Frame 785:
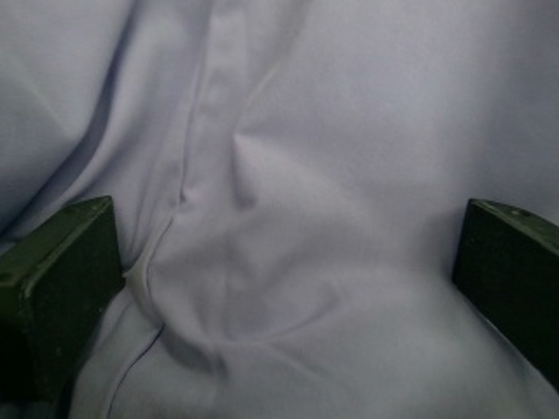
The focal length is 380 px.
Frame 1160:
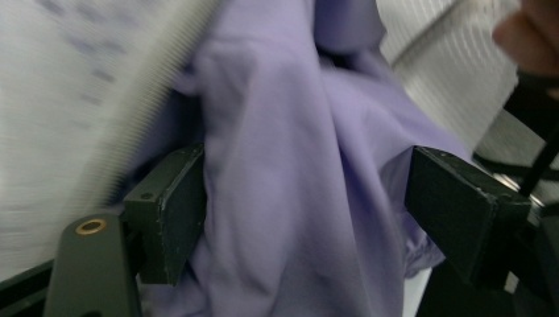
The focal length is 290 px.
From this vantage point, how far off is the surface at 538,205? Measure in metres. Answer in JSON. {"result_m": 1.108}
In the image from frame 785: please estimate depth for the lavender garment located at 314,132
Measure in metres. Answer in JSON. {"result_m": 0.103}
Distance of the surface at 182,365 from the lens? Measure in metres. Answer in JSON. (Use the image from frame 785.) {"result_m": 0.092}
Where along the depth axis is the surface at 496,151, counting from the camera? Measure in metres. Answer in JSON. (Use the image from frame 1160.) {"result_m": 1.210}
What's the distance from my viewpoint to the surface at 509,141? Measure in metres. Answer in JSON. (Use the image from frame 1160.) {"result_m": 1.254}
